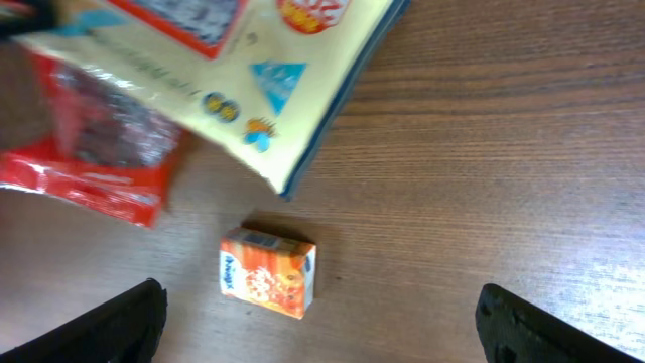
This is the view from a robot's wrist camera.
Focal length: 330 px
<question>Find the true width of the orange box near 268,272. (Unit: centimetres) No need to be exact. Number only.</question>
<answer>8</answer>
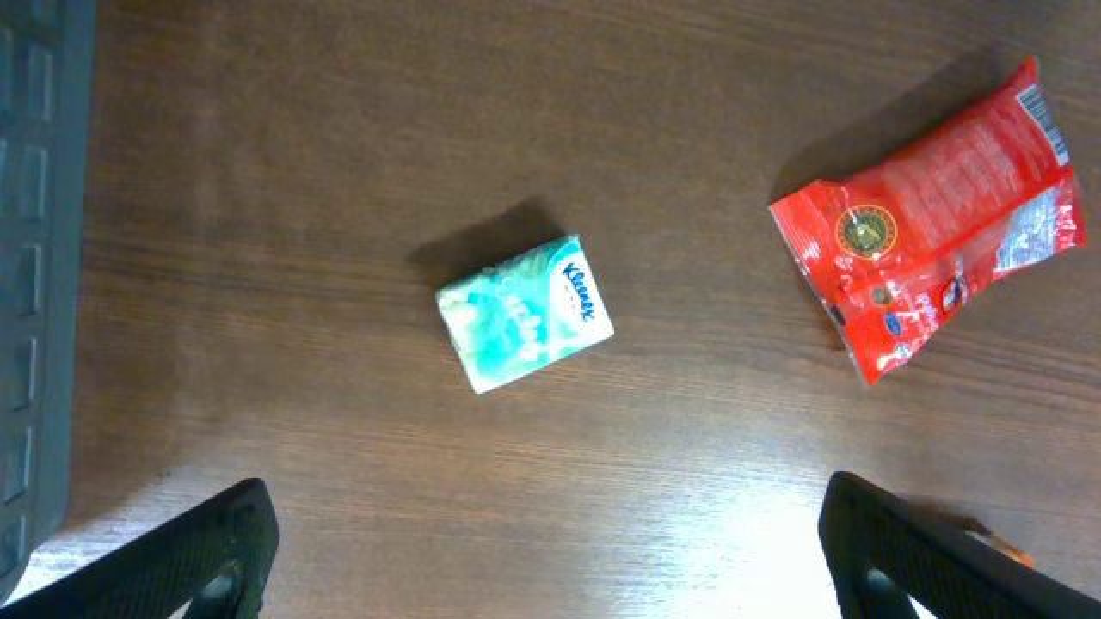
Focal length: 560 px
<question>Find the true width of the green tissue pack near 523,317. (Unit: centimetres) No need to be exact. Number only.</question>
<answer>7</answer>
